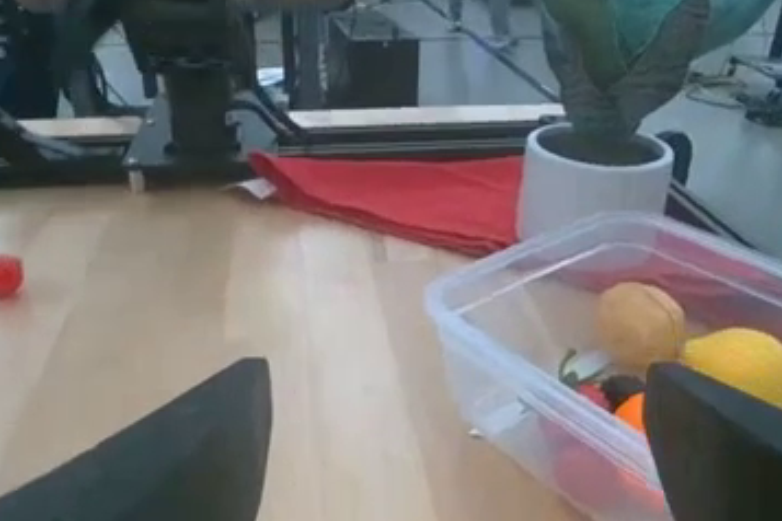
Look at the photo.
1. Pushing the yellow fruit at 739,355 away from the small red ball at 3,276: left or right, camera view?
[a] left [b] right
[b] right
2. Suppose the image is a map with north at the top. Is the small red ball at 3,276 north of the yellow fruit at 739,355?
[a] no [b] yes
[b] yes
3. Using clock directions with 12 straight ahead, is the yellow fruit at 739,355 nearer 9 o'clock or 3 o'clock for someone behind the camera facing the same way?
[a] 3 o'clock [b] 9 o'clock
[a] 3 o'clock
